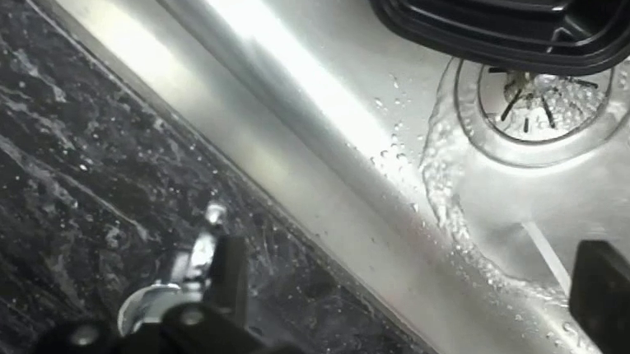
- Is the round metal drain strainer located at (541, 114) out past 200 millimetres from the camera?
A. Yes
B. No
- A
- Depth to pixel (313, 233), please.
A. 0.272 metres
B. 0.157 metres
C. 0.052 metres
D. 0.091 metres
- A
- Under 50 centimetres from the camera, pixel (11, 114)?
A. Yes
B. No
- A
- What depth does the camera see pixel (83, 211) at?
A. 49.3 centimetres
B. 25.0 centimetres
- B
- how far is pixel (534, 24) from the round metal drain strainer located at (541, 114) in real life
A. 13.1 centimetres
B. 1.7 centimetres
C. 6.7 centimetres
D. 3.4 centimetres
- C
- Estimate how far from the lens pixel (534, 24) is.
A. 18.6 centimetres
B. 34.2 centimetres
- B
